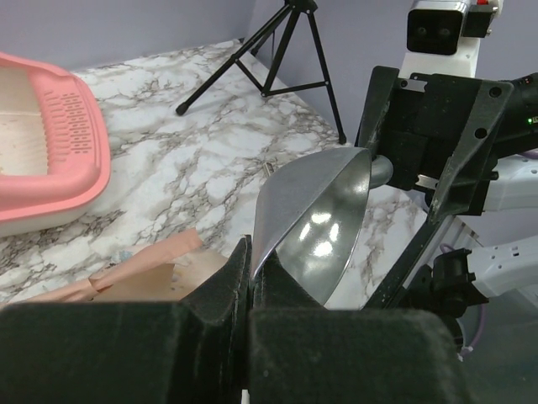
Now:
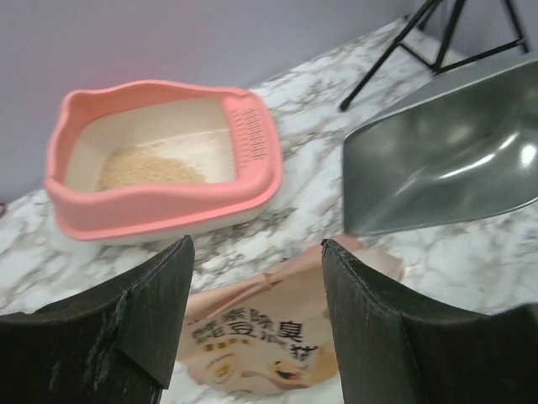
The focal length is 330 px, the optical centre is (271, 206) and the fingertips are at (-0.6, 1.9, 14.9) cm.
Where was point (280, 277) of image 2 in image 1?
[109, 282]
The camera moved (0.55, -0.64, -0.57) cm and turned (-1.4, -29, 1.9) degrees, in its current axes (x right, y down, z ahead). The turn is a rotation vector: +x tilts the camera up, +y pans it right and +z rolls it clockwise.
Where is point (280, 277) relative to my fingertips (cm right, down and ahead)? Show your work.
Same point in image 1: (109, 282)
Lens distortion: small, but the parallax is too slight for a reliable depth
Estimated depth ≈ 21.1 cm
Right of the camera = (x − centre x) × depth / focal length = (280 − 271) × 21.1 / 330 = 0.6 cm
Down from the camera = (y − centre y) × depth / focal length = (277 − 206) × 21.1 / 330 = 4.5 cm
From the fingertips = (right, down, depth) − fingertips = (0.6, 4.5, 21.1) − (-0.6, 1.9, 14.9) = (1.2, 2.6, 6.2) cm
Would closing now pinch that exact spot? no
